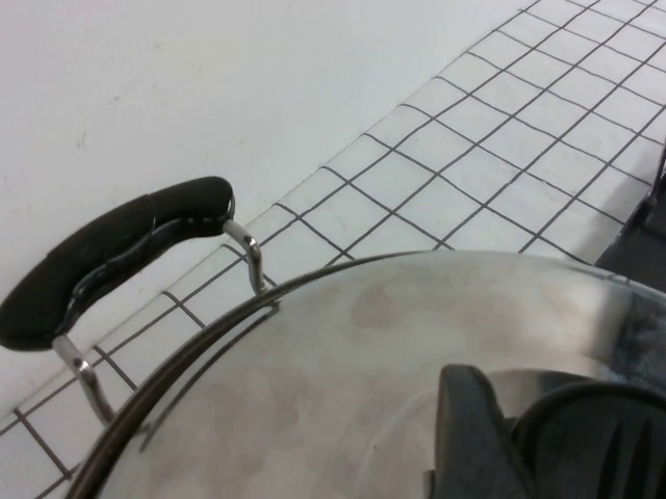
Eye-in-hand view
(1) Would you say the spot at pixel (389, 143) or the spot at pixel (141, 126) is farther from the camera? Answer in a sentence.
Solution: The spot at pixel (389, 143) is deeper.
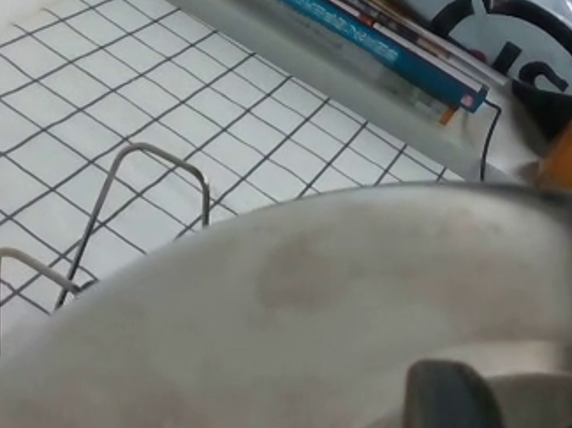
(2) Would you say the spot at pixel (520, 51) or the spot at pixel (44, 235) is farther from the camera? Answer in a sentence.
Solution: The spot at pixel (520, 51) is deeper.
